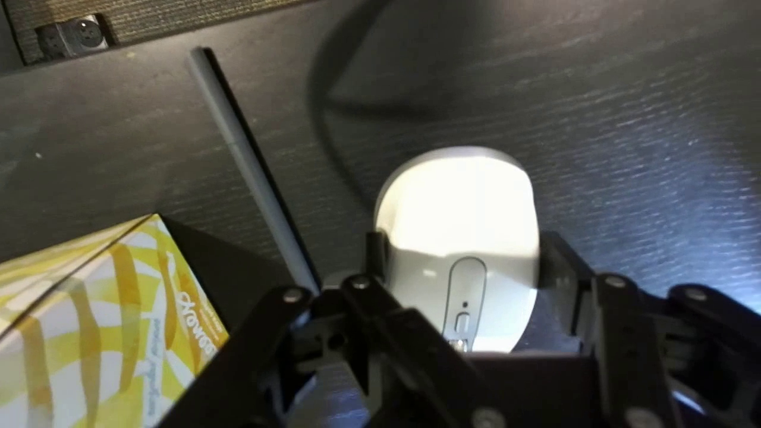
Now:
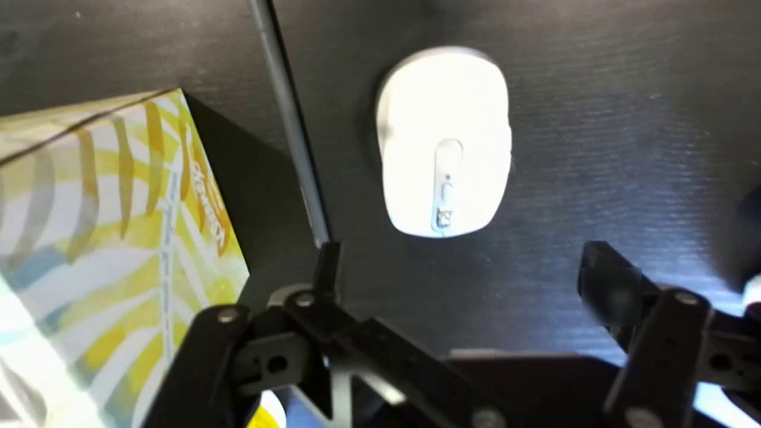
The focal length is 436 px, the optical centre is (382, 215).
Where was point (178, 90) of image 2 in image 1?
[154, 216]
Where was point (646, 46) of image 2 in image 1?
[674, 90]
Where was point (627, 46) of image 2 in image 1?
[652, 94]
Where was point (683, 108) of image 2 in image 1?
[729, 150]
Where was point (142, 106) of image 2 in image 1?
[109, 253]
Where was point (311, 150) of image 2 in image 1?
[309, 256]
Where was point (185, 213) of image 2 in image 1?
[173, 361]
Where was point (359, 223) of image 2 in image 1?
hidden
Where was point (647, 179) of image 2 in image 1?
[699, 232]
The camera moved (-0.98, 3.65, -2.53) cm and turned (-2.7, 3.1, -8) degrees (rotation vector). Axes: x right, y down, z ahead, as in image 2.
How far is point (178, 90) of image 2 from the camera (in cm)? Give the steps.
Same point in image 1: (154, 216)
Lens distortion: small
Corrected for the turn = (154, 216) rotated by (2.7, -3.1, 8) degrees = (126, 161)
Shift in y = 161 − 90 = 71 px
Pixels from centre = 161 − 215 = -54 px
Depth = (focal length × move down − pixels from centre × move ahead) ÷ shift = (436 × 3.65 − (-54) × (-2.53)) ÷ 71 = (1591.4 − 136.62) ÷ 71 = 1454.78 ÷ 71 = 20.5 cm
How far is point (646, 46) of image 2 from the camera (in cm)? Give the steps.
Same point in image 1: (674, 90)
Lens distortion: small
Corrected for the turn = (674, 90) rotated by (2.7, -3.1, 8) degrees = (660, 112)
Shift in y = 112 − 46 = 66 px
Pixels from centre = 112 − 215 = -103 px
Depth = (focal length × move down − pixels from centre × move ahead) ÷ shift = (436 × 3.65 − (-103) × (-2.53)) ÷ 66 = (1591.4 − 260.59) ÷ 66 = 1330.81 ÷ 66 = 20.2 cm
